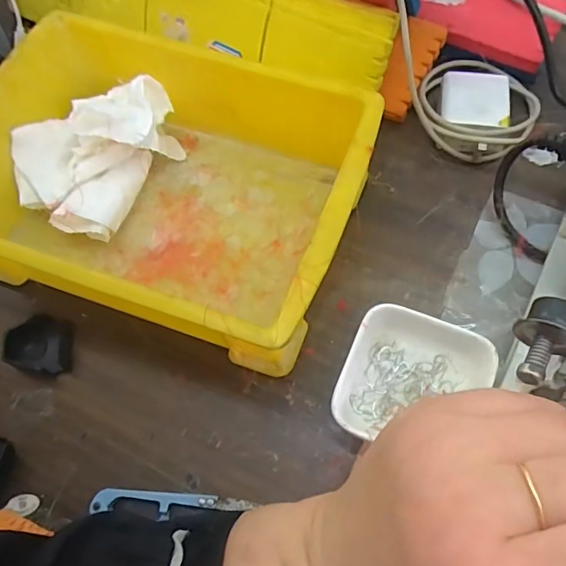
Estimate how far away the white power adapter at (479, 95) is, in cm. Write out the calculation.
Opposite edges: (440, 99), (510, 99)
Actual span ≈ 5.2 cm
Span in the image = 510 − 440 = 70 px
Focal length ≈ 500 px
Depth = focal length × actual span / span in the image = 500 × 5.2 / 70 = 37.1 cm
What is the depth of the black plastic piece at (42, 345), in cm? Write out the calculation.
Opposite edges: (2, 345), (73, 345)
Actual span ≈ 4.7 cm
Span in the image = 73 − 2 = 71 px
Depth = focal length × actual span / span in the image = 500 × 4.7 / 71 = 33.1 cm
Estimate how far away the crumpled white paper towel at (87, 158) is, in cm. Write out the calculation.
Opposite edges: (19, 204), (180, 143)
Actual span ≈ 12.0 cm
Span in the image = √((180 − 19)² + (204 − 143)²) = 172 px
Depth = focal length × actual span / span in the image = 500 × 12.0 / 172 = 34.9 cm
